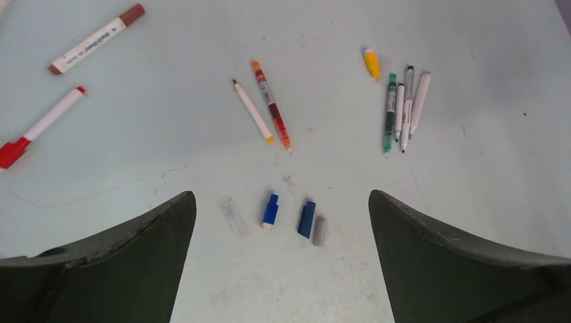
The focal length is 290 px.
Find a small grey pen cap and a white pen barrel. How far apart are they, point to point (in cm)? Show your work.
Small grey pen cap: pixel (320, 231), depth ≈ 33.8 cm
White pen barrel: pixel (74, 95), depth ≈ 29.8 cm
Offset in the image plane ≈ 30.0 cm
Depth offset = 33.8 - 29.8 = 4.0 cm
Distance = sqrt(offset in the image plane^2 + depth offset^2) = sqrt(30.0^2 + 4.0^2) = 30.3 cm
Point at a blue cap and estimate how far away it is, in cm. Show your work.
Location: (306, 221)
Edge pixels: (303, 235), (310, 201)
Apparent size = sqrt((310 - 303)^2 + (235 - 201)^2) = 35 px
True size ≈ 4.0 cm
Depth = focal length * true size / apparent size = 290 * 4.0 / 35 = 33.1 cm
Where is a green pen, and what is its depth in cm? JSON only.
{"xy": [391, 97], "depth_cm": 39.6}
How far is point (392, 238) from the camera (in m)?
0.117
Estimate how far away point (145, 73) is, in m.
0.329
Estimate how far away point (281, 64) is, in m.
0.373
